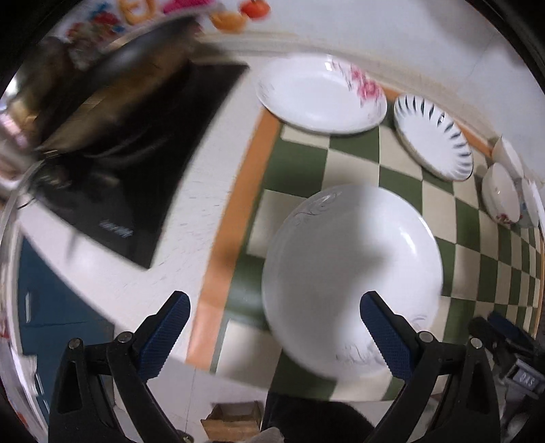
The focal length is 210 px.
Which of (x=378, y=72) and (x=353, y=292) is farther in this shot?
(x=378, y=72)

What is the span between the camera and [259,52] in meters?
0.303

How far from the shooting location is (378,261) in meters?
0.214

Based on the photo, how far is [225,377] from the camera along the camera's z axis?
18.9cm

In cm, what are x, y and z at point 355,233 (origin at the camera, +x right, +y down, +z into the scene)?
(8.9, 0.1, 22.1)

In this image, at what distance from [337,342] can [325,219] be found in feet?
0.445

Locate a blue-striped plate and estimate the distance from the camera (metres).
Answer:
[432,136], 0.254 metres

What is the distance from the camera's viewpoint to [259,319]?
8.02 inches

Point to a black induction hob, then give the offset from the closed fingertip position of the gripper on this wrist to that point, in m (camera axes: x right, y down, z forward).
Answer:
(136, 163), offset (-0.200, -0.134, 0.113)

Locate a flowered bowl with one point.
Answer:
[501, 194]

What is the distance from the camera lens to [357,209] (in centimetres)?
22.6

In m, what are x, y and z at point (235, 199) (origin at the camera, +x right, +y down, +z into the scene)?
(-0.045, -0.037, 0.233)

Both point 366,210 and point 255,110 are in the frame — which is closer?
point 366,210

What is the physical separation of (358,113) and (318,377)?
14.04 inches

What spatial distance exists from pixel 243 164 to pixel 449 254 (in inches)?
11.84

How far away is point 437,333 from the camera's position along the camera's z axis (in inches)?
7.47

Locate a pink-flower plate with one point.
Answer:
(320, 94)

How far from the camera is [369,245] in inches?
8.58

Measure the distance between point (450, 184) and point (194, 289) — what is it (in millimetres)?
387

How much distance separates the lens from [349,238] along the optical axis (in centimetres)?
22.0

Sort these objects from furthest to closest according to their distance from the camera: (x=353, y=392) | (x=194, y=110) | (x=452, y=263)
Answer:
(x=194, y=110) → (x=452, y=263) → (x=353, y=392)
